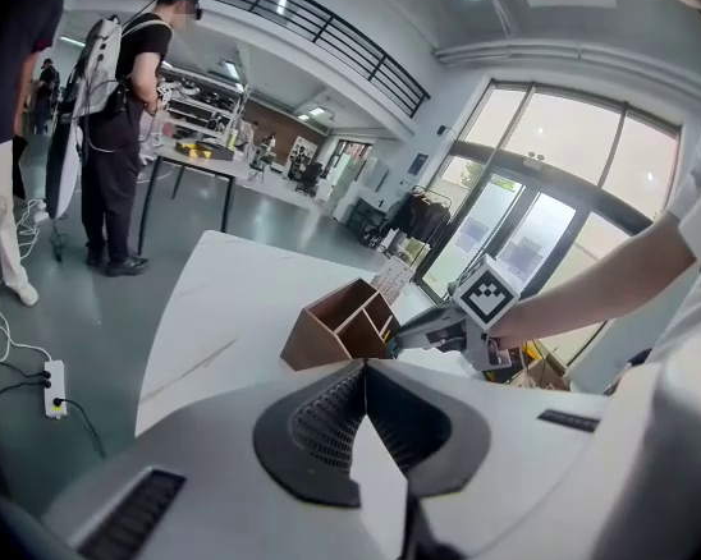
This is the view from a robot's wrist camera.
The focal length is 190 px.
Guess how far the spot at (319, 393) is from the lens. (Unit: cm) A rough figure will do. approximately 7 cm
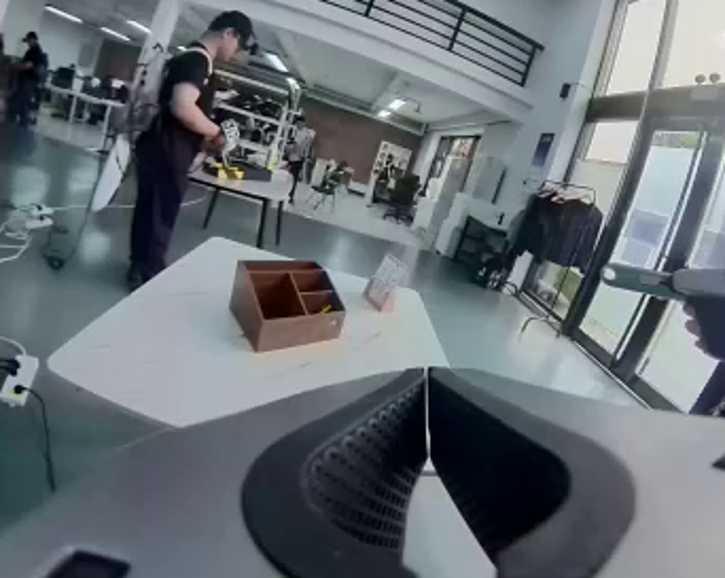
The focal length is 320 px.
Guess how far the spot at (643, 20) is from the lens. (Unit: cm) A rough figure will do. approximately 201 cm
